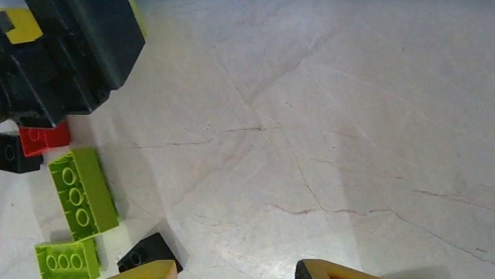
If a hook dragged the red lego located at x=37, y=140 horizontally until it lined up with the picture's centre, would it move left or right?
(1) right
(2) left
(1) right
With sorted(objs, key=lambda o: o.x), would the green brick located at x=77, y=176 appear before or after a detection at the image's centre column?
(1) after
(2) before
(2) before
